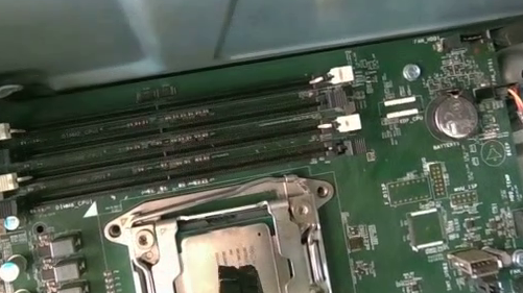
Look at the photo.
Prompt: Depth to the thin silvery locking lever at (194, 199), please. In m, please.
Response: 0.181 m

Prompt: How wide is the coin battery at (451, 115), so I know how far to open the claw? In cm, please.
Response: 2.3 cm

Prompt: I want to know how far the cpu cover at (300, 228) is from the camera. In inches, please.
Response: 7.1 in

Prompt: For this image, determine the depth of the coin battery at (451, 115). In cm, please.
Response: 18.7 cm

